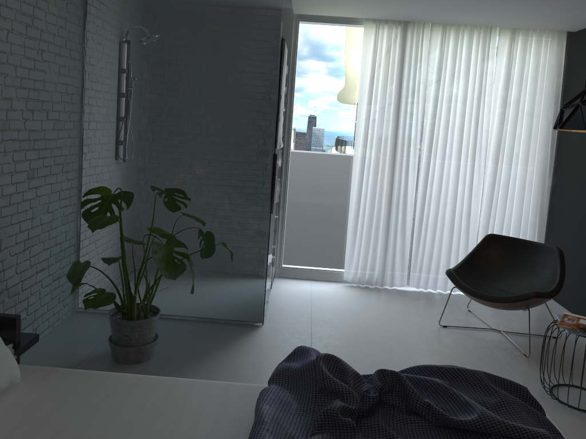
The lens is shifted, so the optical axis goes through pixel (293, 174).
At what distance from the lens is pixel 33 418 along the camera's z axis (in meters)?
1.71

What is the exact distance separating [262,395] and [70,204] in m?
2.42

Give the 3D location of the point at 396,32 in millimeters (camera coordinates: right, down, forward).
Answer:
(938, -1287, 4591)

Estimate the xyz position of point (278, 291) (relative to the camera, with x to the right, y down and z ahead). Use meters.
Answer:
(-0.13, 1.05, 4.50)

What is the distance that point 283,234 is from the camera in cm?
489

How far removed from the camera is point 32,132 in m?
3.00

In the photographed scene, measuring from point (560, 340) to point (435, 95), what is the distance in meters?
2.25

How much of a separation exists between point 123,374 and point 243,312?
1.73 metres

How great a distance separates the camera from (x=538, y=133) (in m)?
4.63

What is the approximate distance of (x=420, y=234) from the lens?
4.73 meters

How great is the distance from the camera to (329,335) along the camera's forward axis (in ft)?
12.0

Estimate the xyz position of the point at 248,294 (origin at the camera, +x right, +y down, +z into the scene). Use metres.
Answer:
(-0.33, 0.88, 3.71)

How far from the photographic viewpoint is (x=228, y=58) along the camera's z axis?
3553 mm

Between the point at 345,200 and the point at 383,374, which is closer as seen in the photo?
the point at 383,374

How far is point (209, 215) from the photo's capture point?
144 inches

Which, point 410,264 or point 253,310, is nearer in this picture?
point 253,310

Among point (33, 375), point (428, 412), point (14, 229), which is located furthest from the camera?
point (14, 229)

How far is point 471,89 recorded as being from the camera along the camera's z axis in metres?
4.65

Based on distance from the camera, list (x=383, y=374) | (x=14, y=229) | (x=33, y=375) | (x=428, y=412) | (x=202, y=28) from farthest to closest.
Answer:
1. (x=202, y=28)
2. (x=14, y=229)
3. (x=33, y=375)
4. (x=383, y=374)
5. (x=428, y=412)

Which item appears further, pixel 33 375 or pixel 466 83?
pixel 466 83

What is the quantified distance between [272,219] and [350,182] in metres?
1.28

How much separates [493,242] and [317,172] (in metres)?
1.68

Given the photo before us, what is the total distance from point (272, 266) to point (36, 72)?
2494 millimetres
